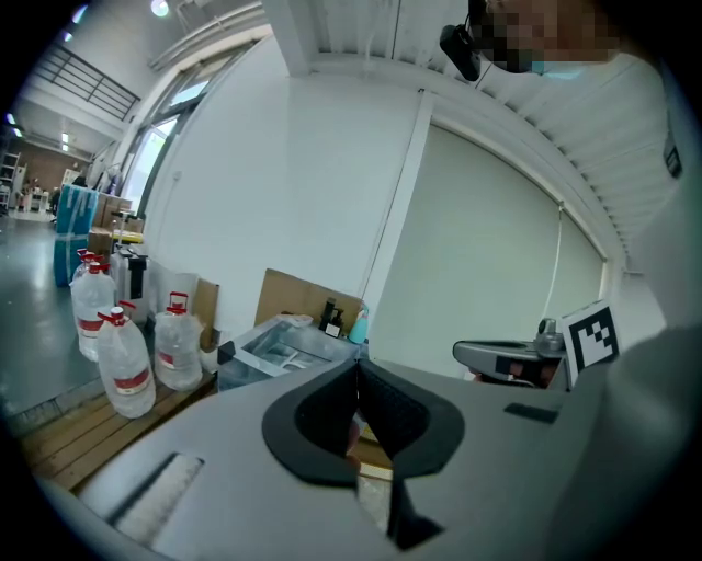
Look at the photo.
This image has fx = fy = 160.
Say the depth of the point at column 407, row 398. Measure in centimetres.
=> 6.0
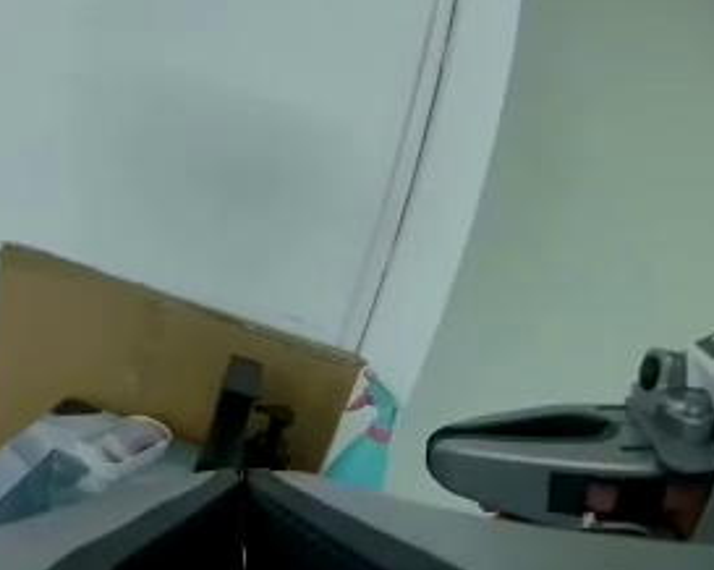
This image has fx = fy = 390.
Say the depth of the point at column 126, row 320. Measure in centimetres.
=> 50.4
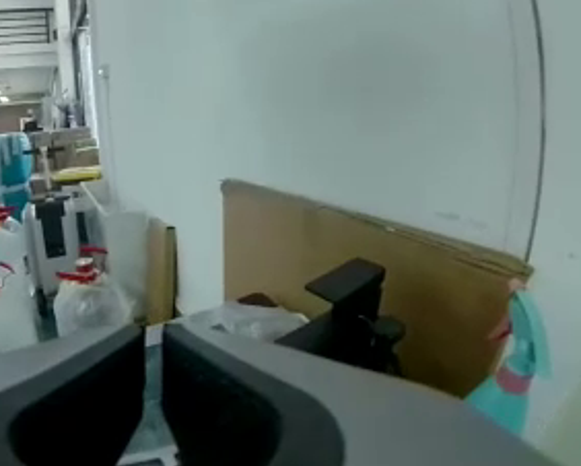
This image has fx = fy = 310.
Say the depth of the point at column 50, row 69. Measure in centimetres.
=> 405.1
